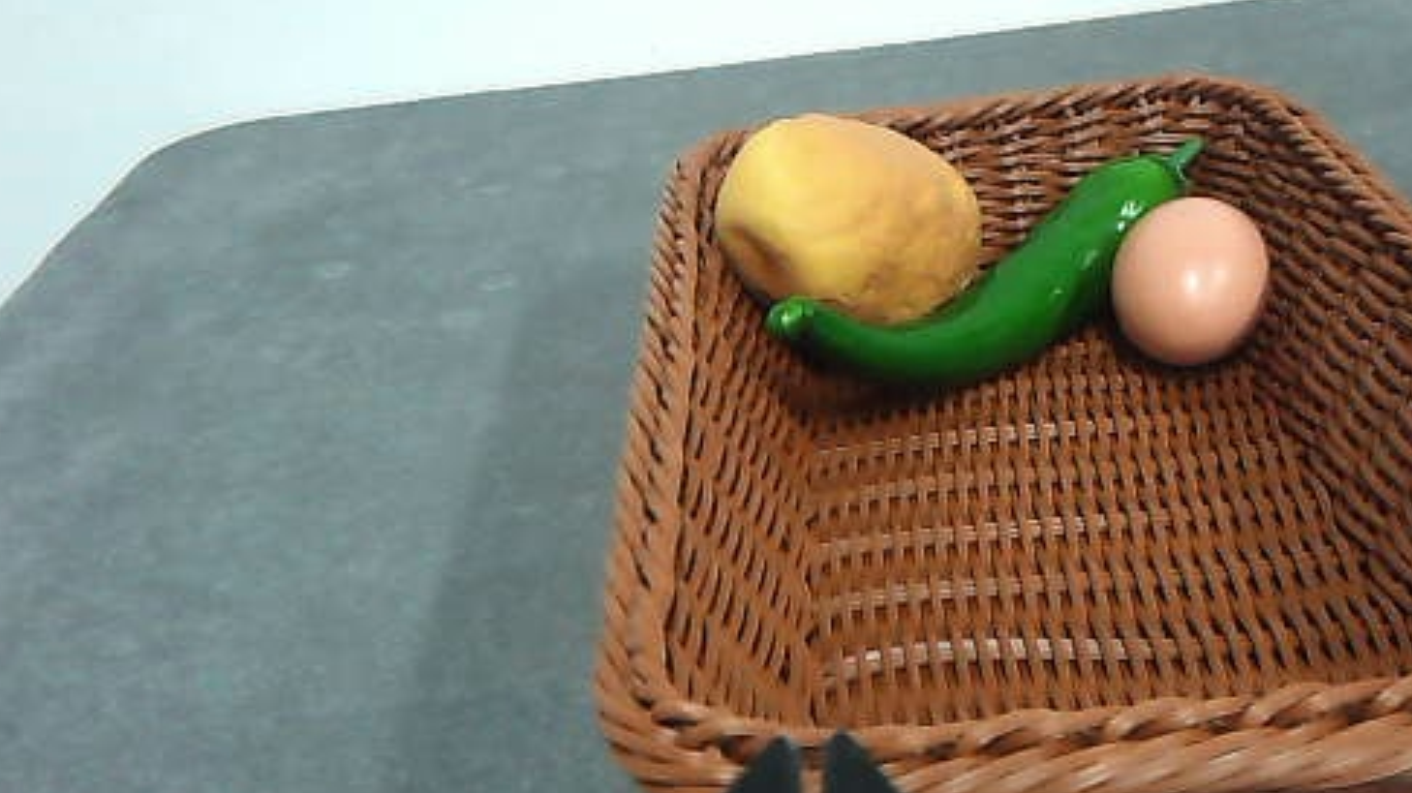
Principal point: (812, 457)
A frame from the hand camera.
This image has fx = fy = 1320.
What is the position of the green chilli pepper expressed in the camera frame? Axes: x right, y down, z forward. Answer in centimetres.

(5.3, -4.6, 37.9)

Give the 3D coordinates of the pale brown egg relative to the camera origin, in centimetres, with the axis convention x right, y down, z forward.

(10.4, -4.8, 36.0)

